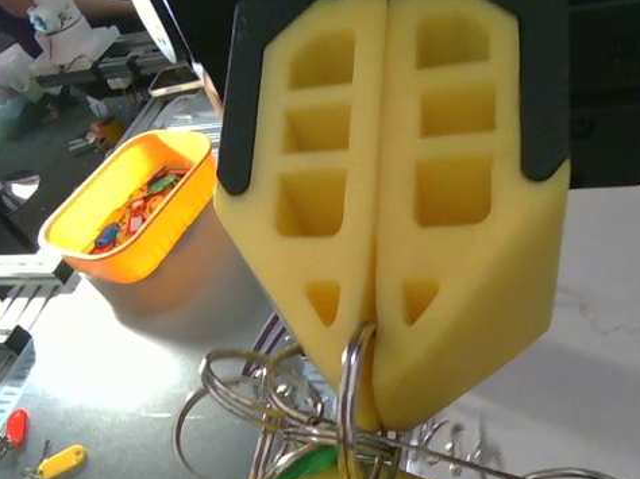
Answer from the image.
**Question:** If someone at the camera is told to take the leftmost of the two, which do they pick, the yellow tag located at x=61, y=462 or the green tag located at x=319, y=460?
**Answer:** The yellow tag

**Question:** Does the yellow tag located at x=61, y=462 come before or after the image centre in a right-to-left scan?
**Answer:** After

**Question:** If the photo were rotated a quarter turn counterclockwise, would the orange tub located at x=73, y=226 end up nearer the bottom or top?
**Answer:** Bottom

